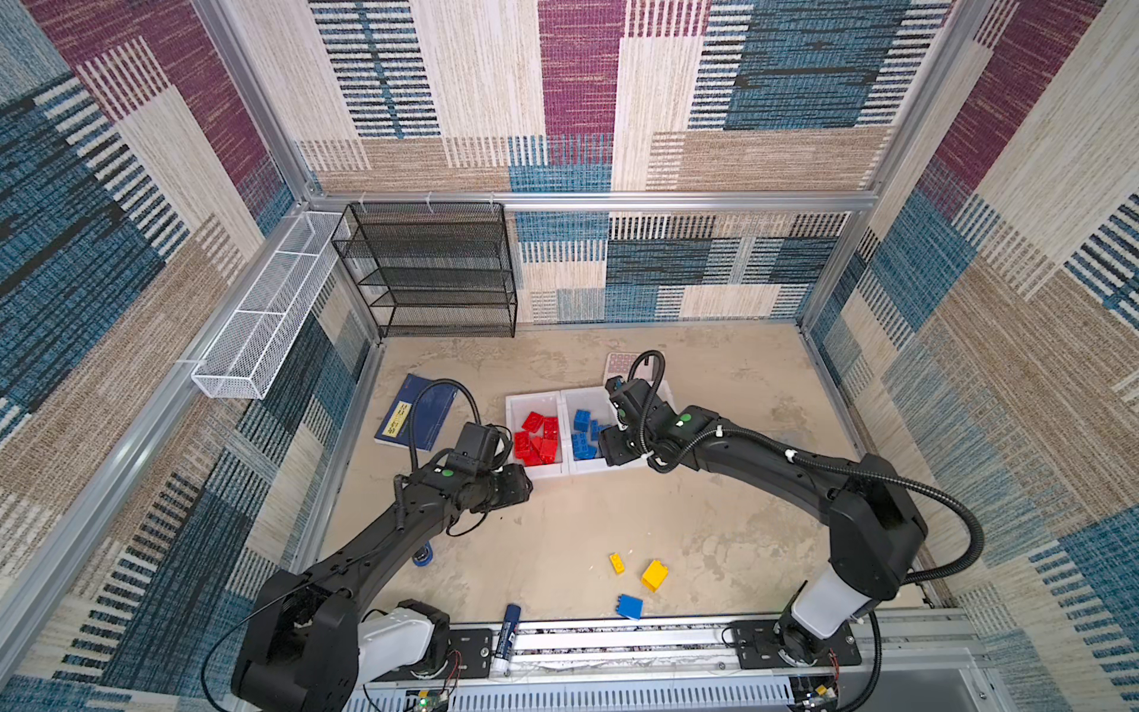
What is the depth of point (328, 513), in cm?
93.7
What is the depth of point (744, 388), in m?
1.09
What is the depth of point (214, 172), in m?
0.72
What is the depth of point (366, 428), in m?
1.04
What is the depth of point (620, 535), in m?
0.88
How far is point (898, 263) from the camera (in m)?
0.91
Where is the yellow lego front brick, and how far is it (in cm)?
(654, 577), 80.4 cm
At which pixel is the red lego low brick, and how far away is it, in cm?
(551, 433), 99.6 cm
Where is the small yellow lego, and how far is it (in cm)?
(617, 562), 82.5 cm
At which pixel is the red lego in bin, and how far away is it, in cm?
(531, 422), 100.9 cm
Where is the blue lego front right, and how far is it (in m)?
(627, 605), 0.795 m
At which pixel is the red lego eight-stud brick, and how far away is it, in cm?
(547, 451), 95.2 cm
